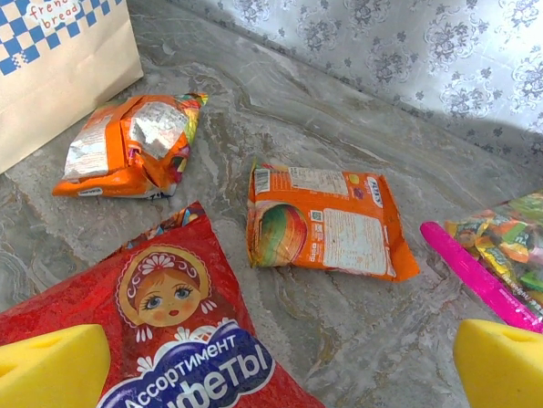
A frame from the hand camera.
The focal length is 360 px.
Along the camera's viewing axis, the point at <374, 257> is 33 centimeters out.
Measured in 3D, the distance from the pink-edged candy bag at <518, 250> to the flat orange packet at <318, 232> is 19 centimeters.
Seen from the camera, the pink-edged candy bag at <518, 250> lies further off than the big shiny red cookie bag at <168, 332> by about 9 centimeters.
